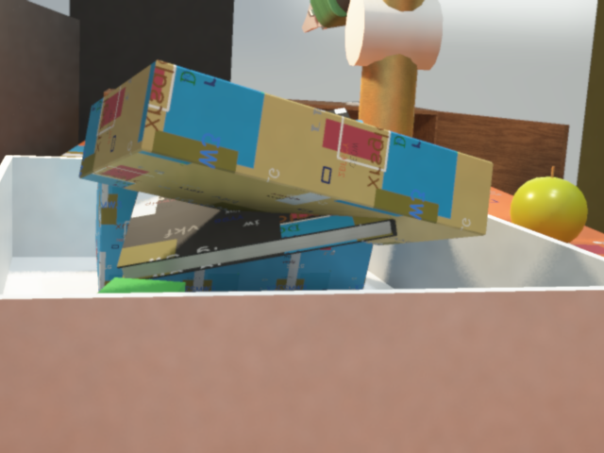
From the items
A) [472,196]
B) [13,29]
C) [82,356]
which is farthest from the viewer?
[13,29]

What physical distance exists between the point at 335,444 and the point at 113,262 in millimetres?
271

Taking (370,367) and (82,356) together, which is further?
(370,367)

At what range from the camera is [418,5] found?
0.823m

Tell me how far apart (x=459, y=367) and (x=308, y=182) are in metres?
0.109

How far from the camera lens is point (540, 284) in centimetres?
40.6

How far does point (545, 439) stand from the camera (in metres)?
0.311

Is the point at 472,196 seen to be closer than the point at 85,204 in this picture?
Yes

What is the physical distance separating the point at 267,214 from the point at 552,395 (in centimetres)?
17.4

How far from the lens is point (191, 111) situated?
340 millimetres

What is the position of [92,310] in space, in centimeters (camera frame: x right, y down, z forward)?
(-6.3, 2.5, 25.9)

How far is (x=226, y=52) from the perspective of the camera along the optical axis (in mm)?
2660

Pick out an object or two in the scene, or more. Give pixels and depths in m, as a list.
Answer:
- box [277,158]: 0.358 m

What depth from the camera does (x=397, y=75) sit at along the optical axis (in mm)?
831

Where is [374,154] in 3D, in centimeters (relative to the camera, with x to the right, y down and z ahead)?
(3.2, -3.2, 38.2)

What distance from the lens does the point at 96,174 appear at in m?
0.391

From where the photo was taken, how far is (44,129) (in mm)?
1362

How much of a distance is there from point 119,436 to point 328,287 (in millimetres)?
313
